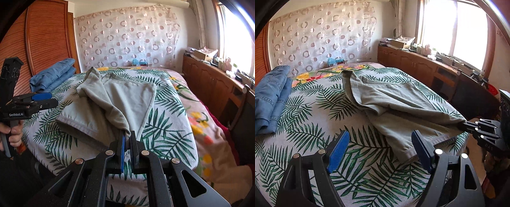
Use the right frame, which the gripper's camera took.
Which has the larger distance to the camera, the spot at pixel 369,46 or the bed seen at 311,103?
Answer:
The spot at pixel 369,46.
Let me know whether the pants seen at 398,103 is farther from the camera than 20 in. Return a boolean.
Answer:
False
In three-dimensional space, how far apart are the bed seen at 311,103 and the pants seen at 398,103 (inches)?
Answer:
9.7 in.
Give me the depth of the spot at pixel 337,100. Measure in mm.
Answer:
261 mm.
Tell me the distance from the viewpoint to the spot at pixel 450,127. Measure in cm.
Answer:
19.7 cm.
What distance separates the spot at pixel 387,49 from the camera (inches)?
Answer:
72.1 in.
